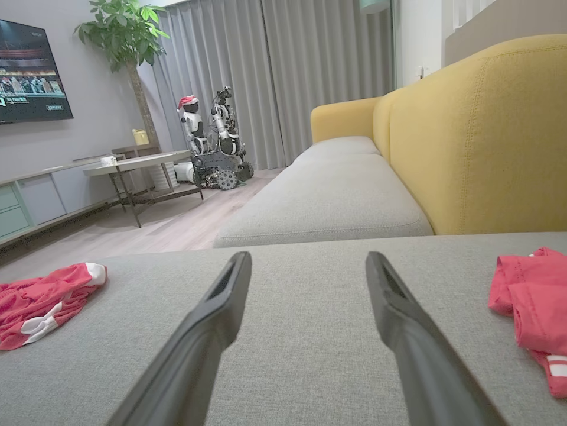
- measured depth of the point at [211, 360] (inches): 2.9
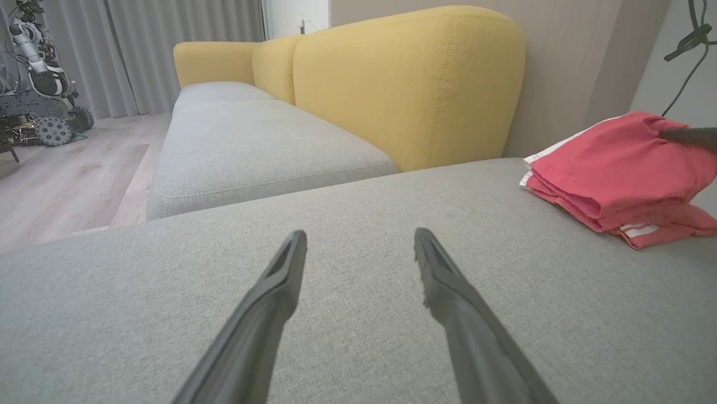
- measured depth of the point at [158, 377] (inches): 6.6
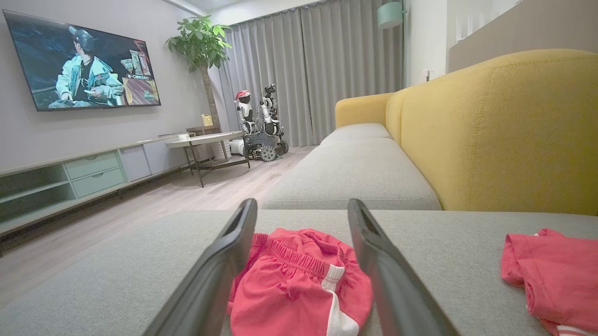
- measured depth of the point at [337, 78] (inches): 137.4
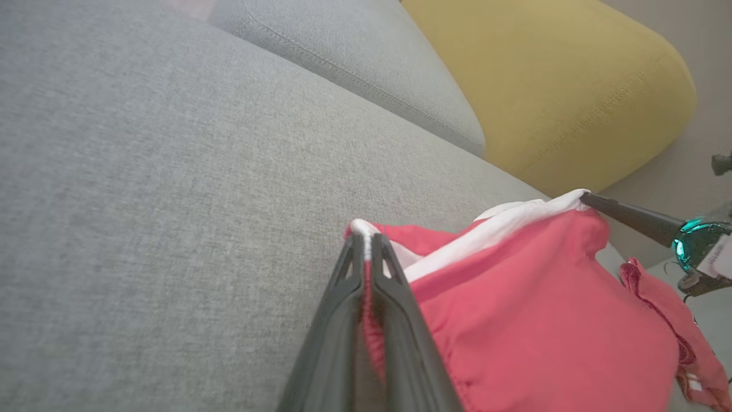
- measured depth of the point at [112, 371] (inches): 2.9
